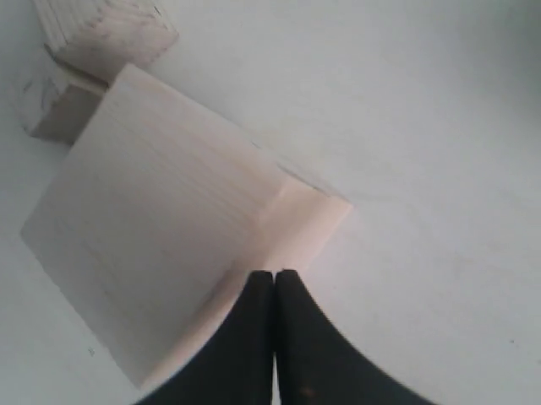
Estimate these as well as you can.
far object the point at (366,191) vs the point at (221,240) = The point at (366,191)
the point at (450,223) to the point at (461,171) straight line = 22 millimetres
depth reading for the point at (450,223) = 174 millimetres
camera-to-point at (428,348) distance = 171 millimetres
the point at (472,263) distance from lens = 168 millimetres
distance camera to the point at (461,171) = 175 millimetres
